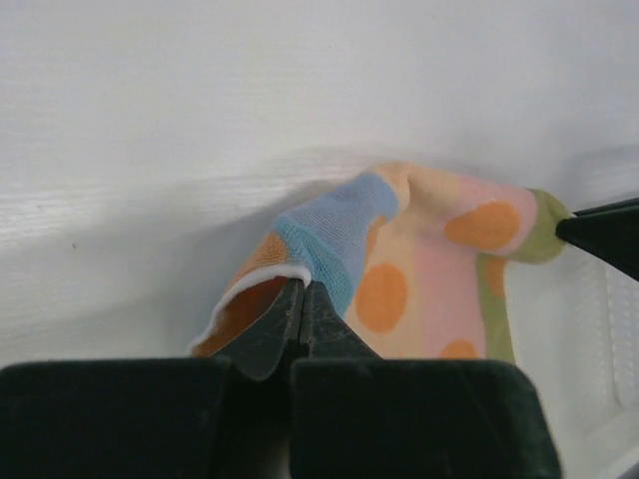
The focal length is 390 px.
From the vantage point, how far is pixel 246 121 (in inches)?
8.69

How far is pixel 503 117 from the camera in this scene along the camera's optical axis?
0.318m

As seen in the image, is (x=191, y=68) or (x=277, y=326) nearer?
(x=277, y=326)

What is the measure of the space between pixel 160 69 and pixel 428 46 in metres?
0.187

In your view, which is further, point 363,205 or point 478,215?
point 478,215

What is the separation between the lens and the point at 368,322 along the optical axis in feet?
0.818

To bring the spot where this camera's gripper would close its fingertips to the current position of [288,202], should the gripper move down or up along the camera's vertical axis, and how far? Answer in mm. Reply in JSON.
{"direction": "up", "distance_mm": 42}

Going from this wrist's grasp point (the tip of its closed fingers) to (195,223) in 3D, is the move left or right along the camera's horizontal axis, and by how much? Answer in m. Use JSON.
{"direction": "left", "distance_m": 0.062}

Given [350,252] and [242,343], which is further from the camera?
[350,252]

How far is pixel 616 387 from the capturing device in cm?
40.6

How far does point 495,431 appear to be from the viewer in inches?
1.19

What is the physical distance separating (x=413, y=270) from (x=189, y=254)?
0.483 feet

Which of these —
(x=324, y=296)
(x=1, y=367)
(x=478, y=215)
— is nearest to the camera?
(x=324, y=296)

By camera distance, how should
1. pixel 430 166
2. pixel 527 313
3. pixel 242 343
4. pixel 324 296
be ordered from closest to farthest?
pixel 242 343 < pixel 324 296 < pixel 430 166 < pixel 527 313

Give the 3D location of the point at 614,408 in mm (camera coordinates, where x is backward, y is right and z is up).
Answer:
(-406, 307, -172)

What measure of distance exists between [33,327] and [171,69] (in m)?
0.142

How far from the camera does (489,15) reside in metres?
0.308

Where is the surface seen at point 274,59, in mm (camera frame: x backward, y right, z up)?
(-227, -28, 109)

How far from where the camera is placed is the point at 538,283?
0.343m

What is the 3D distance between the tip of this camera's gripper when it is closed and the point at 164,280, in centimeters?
9.3

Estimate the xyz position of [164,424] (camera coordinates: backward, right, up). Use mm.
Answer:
(-31, -13, -14)

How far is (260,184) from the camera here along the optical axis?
0.225m

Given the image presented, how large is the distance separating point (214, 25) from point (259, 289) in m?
0.151

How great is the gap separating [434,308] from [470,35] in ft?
0.693

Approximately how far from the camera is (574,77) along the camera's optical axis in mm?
361

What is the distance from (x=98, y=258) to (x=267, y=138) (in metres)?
0.110

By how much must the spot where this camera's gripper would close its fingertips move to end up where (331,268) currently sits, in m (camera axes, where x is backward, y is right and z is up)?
(-0.017, 0.010, 0.006)
